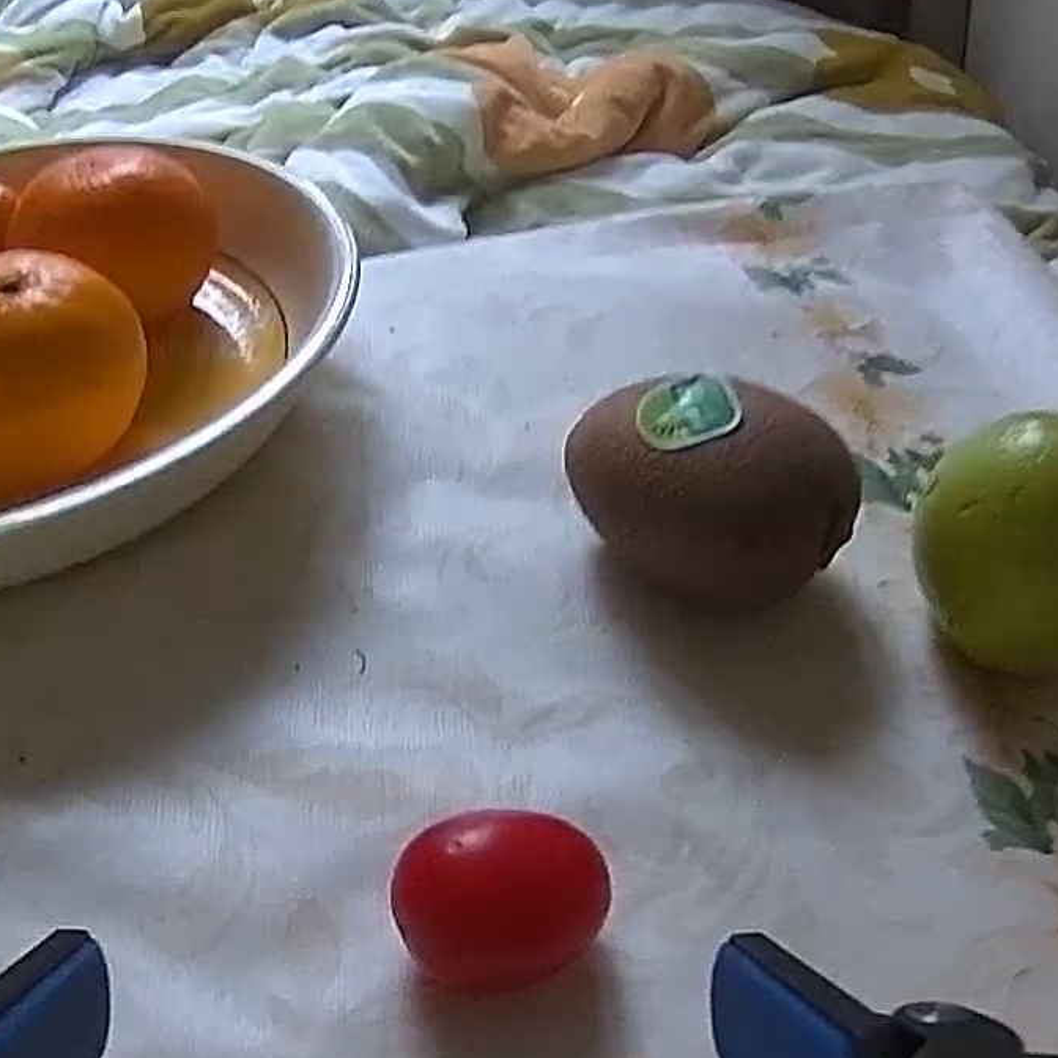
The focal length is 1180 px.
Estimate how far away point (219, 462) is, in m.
0.237
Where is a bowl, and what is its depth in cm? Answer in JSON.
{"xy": [10, 525], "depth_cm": 20.7}
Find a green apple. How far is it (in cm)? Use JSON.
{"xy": [1033, 562], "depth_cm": 20.3}
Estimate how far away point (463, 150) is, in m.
0.722
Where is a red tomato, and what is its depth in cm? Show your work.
Pixel: (501, 899)
Edge pixels: (394, 920), (609, 877)
Size in pixels = √((609 - 394)² + (920 - 877)²) = 219 px
True size ≈ 3.4 cm
Depth = focal length · true size / size in pixels = 1180 · 3.4 / 219 = 18.3 cm
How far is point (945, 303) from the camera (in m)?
0.317
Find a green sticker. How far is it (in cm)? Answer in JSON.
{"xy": [691, 411], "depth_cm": 21.9}
